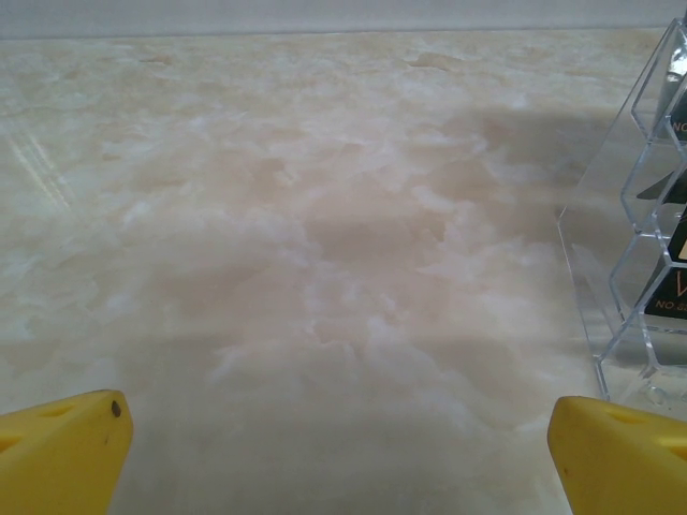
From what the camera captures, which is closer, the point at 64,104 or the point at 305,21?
the point at 64,104

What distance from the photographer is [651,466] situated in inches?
2.56

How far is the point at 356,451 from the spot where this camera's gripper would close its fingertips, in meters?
0.062

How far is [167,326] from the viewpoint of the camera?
7.01 inches

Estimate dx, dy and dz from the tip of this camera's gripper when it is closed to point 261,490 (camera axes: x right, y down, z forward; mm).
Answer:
(-26, 41, 44)

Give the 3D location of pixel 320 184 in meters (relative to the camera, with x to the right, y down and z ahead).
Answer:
(-0.009, -0.043, 0.236)

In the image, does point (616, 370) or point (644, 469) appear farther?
point (616, 370)

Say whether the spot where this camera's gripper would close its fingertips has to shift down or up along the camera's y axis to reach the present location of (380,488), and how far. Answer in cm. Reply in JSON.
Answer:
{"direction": "down", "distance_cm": 4.1}

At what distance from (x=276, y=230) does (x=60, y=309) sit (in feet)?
0.336

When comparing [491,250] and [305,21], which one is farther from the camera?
[305,21]

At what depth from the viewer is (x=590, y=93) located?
0.299 meters

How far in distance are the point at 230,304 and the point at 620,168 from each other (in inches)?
9.20

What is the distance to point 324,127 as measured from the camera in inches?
10.68

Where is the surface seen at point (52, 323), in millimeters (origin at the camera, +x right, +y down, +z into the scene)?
(-122, 27, 179)

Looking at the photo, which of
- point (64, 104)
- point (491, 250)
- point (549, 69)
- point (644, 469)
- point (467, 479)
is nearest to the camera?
point (644, 469)

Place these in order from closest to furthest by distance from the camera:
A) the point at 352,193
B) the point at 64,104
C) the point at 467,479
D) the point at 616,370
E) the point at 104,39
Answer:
the point at 467,479 → the point at 616,370 → the point at 352,193 → the point at 64,104 → the point at 104,39

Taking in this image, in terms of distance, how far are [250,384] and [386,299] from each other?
68mm

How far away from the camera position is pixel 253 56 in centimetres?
33.5

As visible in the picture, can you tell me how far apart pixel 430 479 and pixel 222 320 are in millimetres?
101

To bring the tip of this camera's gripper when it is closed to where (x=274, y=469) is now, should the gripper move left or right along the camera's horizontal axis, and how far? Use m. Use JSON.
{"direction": "left", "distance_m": 0.022}

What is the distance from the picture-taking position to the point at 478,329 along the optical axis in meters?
0.177

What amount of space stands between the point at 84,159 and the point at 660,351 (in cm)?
31.1

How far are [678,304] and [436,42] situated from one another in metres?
0.289

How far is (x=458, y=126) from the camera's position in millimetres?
273

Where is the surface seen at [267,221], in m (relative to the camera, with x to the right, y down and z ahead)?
(-0.035, -0.020, 0.218)

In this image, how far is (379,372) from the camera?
0.165 metres

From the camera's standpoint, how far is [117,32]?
368mm
